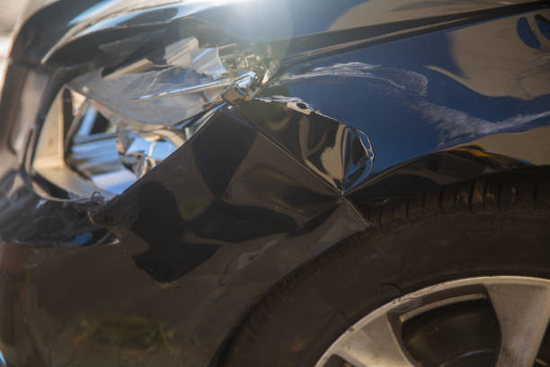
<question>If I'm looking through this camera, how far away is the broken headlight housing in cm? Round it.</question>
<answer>82 centimeters.</answer>
